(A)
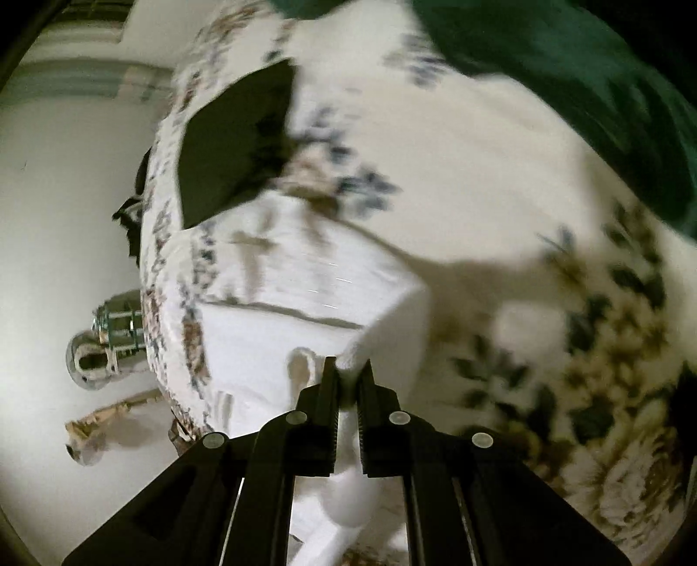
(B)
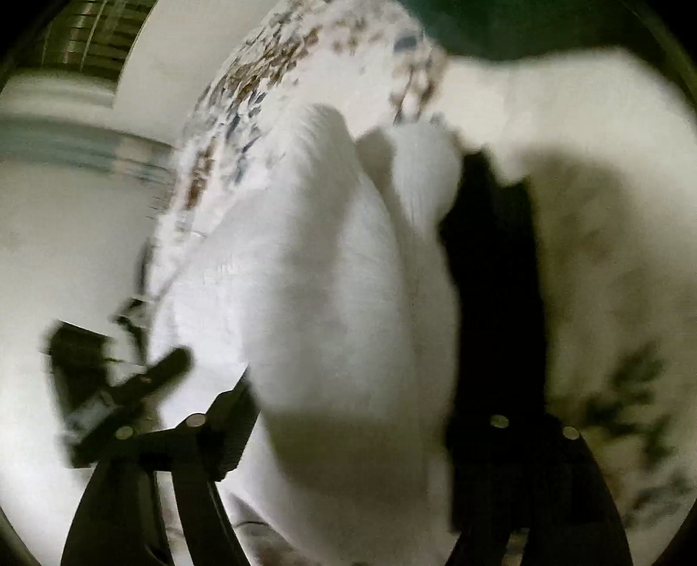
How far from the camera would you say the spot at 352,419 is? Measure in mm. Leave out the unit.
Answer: 90
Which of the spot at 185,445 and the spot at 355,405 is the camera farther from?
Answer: spot at 355,405
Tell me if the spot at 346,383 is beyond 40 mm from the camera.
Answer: Yep
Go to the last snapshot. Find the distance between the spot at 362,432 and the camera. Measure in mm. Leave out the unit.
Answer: 88
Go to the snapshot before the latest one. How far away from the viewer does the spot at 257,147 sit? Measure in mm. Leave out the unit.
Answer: 306
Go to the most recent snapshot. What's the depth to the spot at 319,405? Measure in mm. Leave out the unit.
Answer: 93
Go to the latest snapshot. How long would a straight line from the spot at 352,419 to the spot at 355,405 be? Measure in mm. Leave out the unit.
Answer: 6
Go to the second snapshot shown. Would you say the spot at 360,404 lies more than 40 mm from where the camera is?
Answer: Yep
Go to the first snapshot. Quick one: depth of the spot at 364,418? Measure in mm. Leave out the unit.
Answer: 82
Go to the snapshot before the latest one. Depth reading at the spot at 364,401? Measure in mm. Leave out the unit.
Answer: 90
